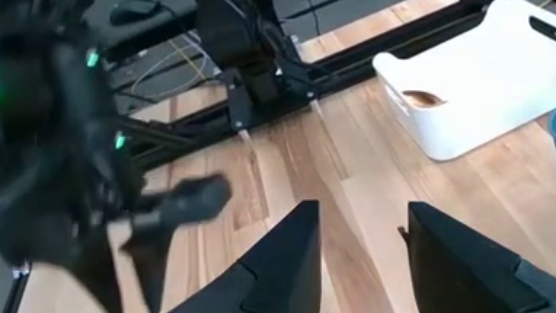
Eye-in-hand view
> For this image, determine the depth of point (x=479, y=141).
Maybe 48.8 centimeters.
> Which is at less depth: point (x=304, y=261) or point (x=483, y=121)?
It's point (x=304, y=261).
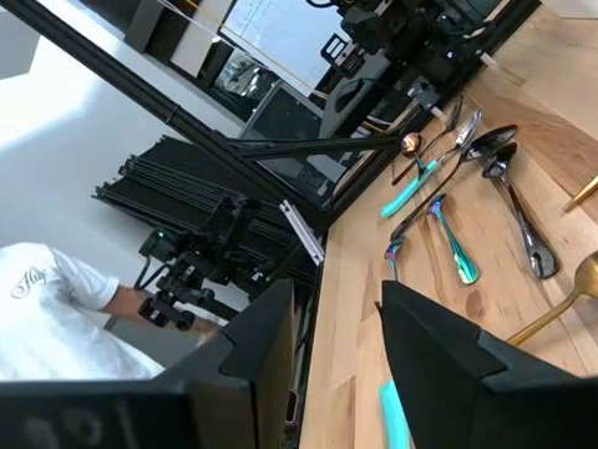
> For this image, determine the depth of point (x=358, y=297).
Maybe 53.4 centimeters.
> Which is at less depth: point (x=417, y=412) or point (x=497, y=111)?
It's point (x=417, y=412).
